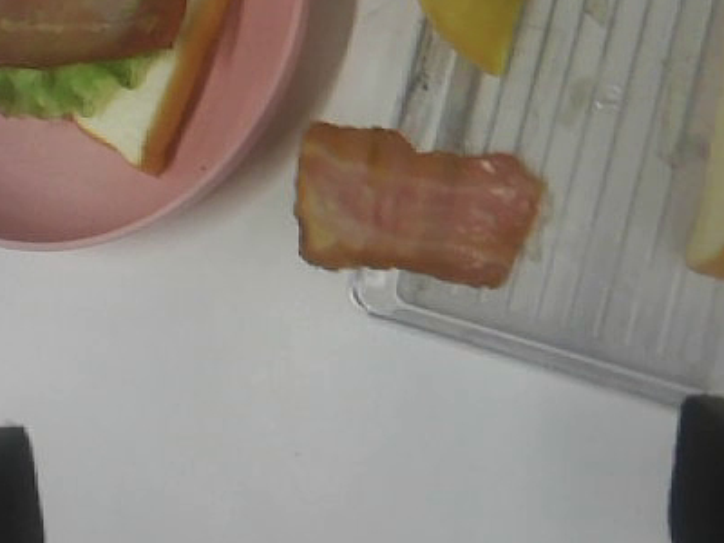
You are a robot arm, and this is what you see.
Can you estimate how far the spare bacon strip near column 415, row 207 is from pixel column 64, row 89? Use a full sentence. distance from pixel column 64, row 89 to the spare bacon strip near column 415, row 207 is roughly 14.8 cm
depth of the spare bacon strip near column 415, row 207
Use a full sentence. The distance from the camera to the spare bacon strip near column 415, row 207 comes out to 31.0 cm.
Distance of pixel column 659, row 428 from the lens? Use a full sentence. Looking through the camera, pixel column 659, row 428 is about 32.2 cm away.
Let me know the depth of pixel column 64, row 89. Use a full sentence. Pixel column 64, row 89 has a depth from the camera of 34.8 cm.
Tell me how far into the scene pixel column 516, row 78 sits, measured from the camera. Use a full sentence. Relative to the camera, pixel column 516, row 78 sits at a depth of 34.2 cm.
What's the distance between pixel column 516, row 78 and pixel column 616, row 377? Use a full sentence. The distance separating pixel column 516, row 78 and pixel column 616, row 377 is roughly 11.6 cm.
